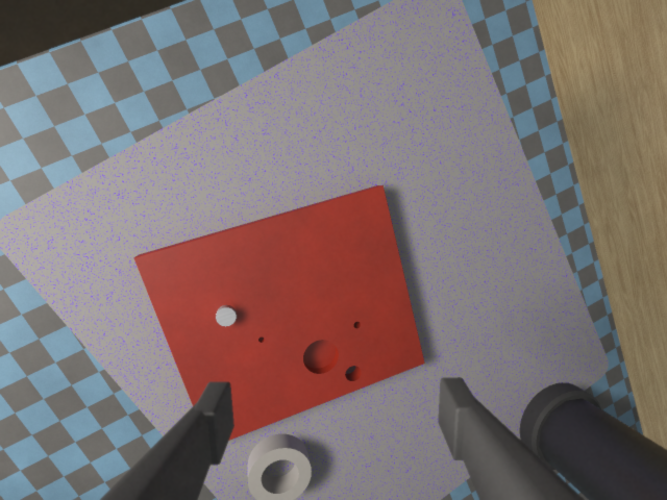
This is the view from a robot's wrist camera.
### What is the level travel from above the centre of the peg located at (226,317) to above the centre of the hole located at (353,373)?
Roughly 0.12 m.

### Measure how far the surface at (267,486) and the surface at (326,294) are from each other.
Roughly 0.18 m.

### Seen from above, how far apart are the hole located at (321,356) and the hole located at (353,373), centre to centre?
Roughly 0.03 m.

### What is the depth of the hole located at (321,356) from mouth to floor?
Roughly 0.01 m.

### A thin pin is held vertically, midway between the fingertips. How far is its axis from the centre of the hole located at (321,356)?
Roughly 0.08 m.

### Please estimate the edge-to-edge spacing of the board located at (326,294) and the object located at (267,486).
Roughly 0.02 m.

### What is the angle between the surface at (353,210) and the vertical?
Roughly 90°.

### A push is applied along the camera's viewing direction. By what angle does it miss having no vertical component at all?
Roughly 74°.

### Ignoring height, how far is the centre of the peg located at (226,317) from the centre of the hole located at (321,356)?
Roughly 0.09 m.

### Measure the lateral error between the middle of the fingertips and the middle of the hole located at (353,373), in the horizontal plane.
Roughly 0.11 m.

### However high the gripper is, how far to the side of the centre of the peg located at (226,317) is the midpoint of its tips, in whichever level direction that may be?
Roughly 0.05 m.

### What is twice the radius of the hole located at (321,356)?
Roughly 0.03 m.

